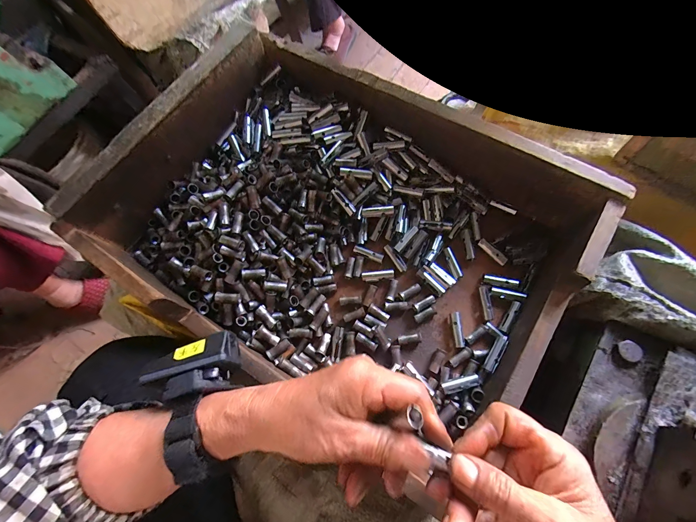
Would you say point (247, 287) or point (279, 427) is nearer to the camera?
point (279, 427)

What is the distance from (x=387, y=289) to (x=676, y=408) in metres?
0.26

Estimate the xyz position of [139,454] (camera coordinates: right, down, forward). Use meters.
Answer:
(-0.146, 0.136, 0.213)

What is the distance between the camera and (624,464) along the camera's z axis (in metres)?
0.24

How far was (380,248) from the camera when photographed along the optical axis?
365mm

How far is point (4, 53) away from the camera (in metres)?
0.49

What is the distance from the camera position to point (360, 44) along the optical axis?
112.8 centimetres

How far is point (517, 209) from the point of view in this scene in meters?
0.36

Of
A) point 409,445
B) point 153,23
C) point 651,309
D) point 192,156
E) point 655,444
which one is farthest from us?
point 153,23

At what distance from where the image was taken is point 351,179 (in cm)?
34.5

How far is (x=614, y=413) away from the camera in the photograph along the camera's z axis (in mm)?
258

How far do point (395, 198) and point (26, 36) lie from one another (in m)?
0.88

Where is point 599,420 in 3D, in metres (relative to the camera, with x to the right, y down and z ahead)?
(0.215, 0.137, 0.260)

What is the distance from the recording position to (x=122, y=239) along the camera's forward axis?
0.35m

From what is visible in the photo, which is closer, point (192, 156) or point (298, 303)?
point (298, 303)

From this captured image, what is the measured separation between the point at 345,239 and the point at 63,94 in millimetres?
677

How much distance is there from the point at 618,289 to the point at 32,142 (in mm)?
960

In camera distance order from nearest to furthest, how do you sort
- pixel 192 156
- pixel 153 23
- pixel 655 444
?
pixel 655 444 → pixel 192 156 → pixel 153 23

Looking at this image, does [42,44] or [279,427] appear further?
[42,44]

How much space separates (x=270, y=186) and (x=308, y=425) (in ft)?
0.80

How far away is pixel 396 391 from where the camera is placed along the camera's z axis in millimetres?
194

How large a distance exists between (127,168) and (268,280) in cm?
18.5

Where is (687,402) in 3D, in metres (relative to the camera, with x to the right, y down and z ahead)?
(0.273, 0.114, 0.244)
